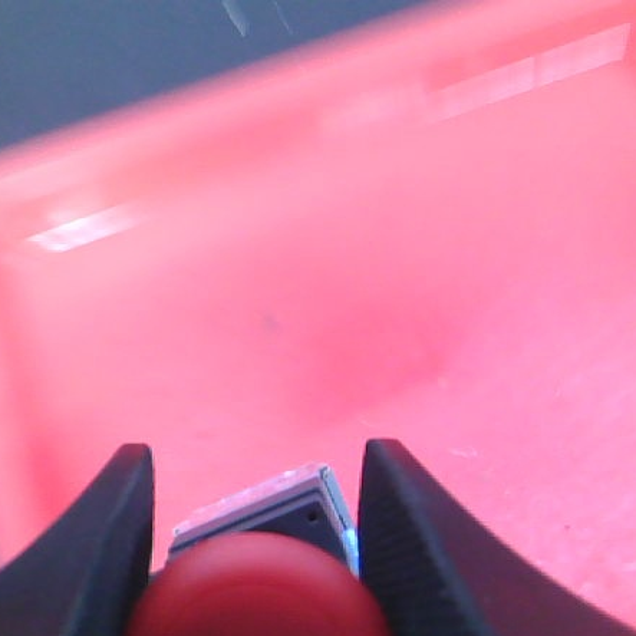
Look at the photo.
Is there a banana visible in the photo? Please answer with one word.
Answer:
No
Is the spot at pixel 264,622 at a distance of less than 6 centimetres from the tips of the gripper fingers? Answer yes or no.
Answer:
Yes
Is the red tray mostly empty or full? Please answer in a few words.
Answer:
Mostly empty
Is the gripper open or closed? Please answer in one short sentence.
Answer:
The gripper is open, with a gap between its two dark fingers.
